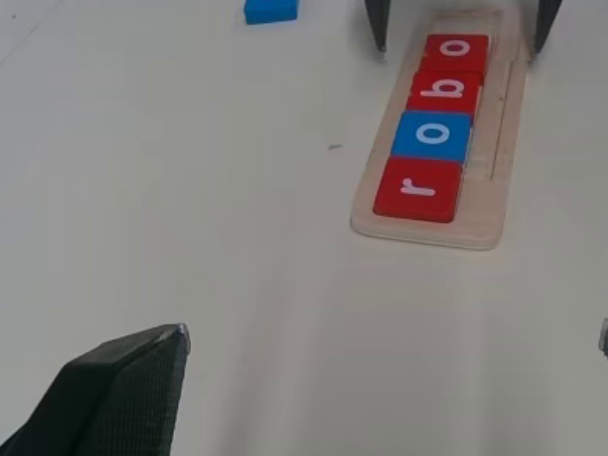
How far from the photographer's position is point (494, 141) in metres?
0.26

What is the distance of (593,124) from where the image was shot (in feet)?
0.85

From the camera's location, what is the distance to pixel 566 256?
215mm

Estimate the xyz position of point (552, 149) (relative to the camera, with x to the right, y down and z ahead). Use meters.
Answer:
(0.104, -0.032, 0.252)

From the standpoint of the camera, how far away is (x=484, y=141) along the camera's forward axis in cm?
25.8

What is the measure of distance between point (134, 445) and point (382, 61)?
0.873 ft

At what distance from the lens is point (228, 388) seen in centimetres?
20.4

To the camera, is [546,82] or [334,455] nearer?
[334,455]

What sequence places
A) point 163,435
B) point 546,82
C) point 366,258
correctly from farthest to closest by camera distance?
1. point 546,82
2. point 366,258
3. point 163,435

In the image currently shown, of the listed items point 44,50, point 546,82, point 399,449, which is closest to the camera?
point 399,449

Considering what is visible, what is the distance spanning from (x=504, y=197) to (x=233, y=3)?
0.22 metres

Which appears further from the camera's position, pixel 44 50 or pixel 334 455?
pixel 44 50

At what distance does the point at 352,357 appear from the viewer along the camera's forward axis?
0.20 meters

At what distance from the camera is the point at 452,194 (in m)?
0.23

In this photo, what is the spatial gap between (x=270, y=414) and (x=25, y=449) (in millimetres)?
135

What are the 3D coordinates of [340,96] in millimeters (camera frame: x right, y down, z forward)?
(18, -62, 299)

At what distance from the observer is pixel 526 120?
0.27m

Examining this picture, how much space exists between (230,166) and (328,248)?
69 mm

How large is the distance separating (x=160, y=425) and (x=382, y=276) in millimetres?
145

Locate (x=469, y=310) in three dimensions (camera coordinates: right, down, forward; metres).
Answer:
(0.057, 0.029, 0.207)

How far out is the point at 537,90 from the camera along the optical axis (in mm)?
278

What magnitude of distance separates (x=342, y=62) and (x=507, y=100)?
8.8cm

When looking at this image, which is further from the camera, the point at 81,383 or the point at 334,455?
the point at 334,455
